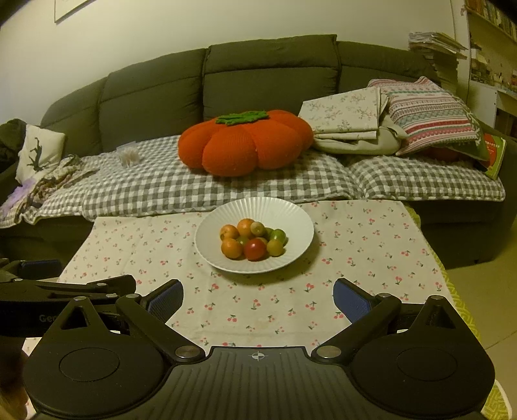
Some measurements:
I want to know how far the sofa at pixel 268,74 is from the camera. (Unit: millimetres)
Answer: ~853 millimeters
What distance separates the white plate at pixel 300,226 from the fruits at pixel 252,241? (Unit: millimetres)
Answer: ~99 millimeters
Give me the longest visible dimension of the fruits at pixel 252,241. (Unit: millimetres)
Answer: ~115 millimeters
